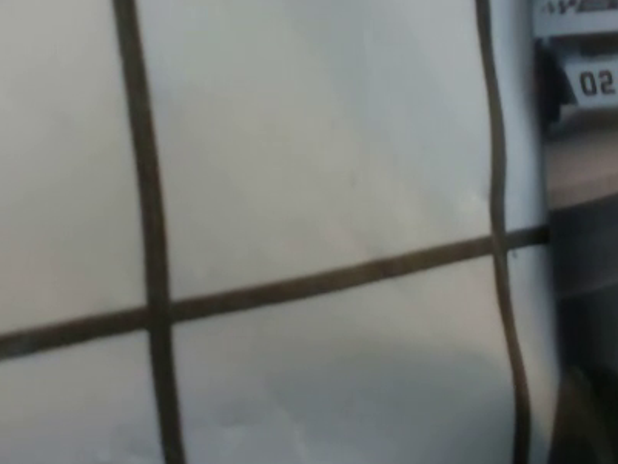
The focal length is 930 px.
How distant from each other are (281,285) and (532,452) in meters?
0.049

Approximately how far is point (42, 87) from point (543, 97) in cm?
7.2

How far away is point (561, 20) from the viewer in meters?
0.135

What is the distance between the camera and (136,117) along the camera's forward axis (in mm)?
105

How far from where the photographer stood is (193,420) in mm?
113

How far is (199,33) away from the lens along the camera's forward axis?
0.353 feet

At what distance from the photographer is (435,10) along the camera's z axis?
0.124m

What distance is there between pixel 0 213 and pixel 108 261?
13 mm

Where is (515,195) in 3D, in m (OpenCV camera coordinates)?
(0.029, -0.005, 0.134)

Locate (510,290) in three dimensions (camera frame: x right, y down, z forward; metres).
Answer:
(0.028, 0.008, 0.135)

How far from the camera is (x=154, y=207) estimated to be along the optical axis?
10.7 cm

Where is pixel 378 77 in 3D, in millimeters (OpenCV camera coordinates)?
(9, -20, 120)

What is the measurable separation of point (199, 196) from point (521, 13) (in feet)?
0.181

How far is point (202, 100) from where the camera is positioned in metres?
0.109

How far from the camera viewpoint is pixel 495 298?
0.133 meters

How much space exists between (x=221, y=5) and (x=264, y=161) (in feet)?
0.063

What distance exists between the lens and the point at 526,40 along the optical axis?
13.3cm

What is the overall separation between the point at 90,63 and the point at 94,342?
0.031m
